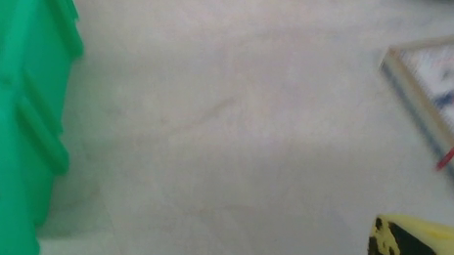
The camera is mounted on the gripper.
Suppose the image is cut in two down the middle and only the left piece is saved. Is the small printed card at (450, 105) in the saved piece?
No.
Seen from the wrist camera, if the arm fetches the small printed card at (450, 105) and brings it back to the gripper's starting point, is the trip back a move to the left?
Yes.
